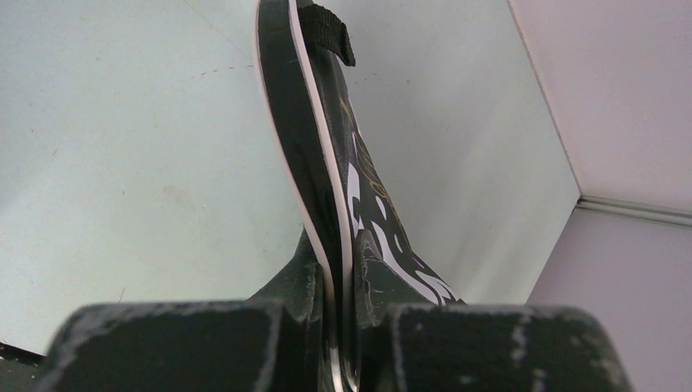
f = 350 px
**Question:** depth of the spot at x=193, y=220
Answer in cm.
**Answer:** 33.8 centimeters

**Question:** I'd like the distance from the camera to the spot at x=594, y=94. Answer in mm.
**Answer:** 625 millimeters

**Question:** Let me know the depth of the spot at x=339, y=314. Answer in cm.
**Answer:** 9.4 centimeters

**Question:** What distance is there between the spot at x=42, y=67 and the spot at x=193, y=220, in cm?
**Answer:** 16.3 centimeters

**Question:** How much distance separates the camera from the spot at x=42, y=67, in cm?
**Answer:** 25.7 centimeters

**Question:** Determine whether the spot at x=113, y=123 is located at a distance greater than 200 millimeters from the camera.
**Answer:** yes

